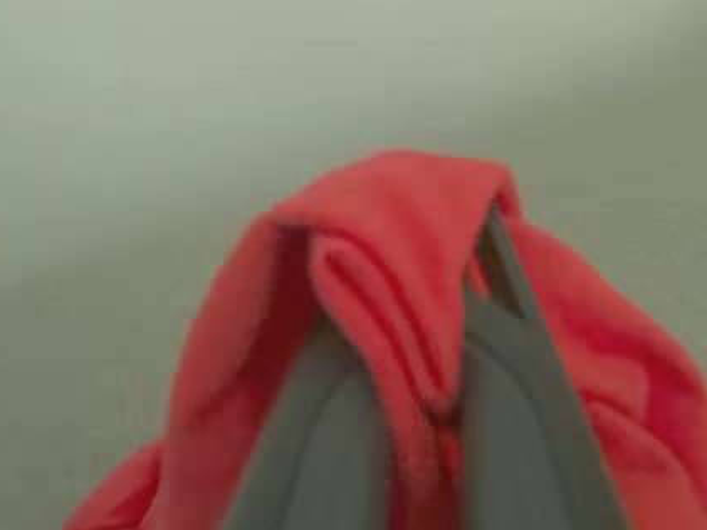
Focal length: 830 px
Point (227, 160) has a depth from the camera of 80 centimetres.
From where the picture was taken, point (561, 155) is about 59 centimetres away.
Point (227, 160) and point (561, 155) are 35 centimetres apart.
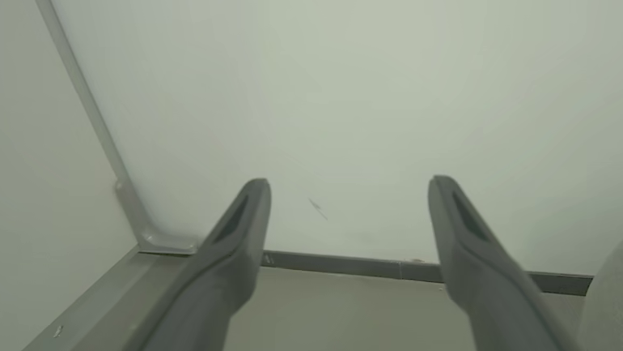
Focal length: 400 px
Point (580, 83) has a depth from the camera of 59 centimetres.
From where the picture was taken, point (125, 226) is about 107 centimetres away.
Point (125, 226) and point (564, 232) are 103 centimetres apart.
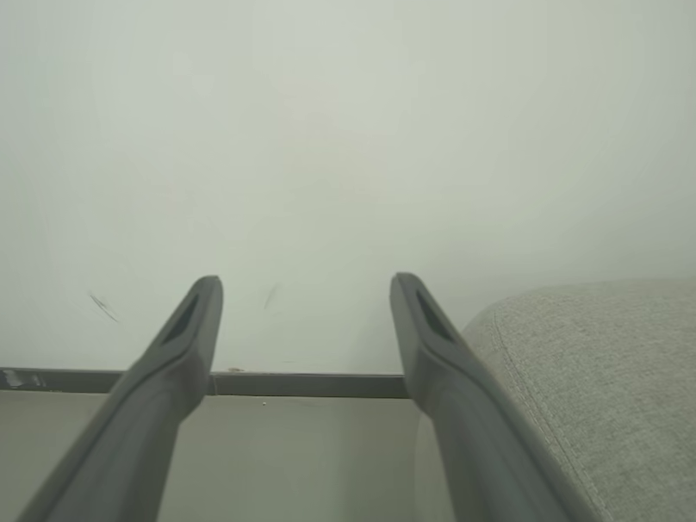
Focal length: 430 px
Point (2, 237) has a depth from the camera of 59 centimetres.
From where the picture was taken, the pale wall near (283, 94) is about 53 centimetres away.
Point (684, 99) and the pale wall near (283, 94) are 47 centimetres apart.
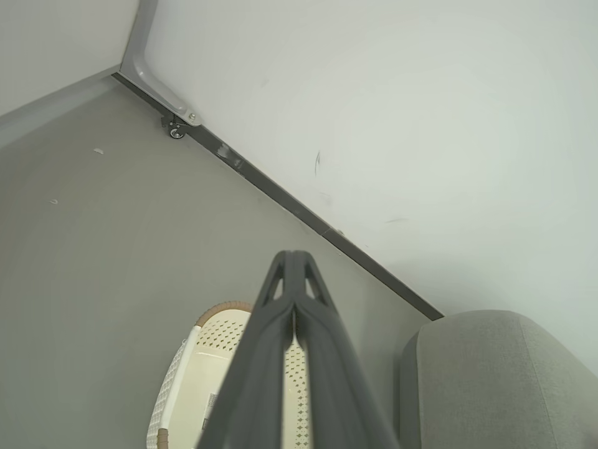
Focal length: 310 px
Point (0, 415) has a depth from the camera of 34 centimetres.
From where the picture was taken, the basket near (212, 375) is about 52 centimetres away.
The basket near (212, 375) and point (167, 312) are 14 centimetres apart.
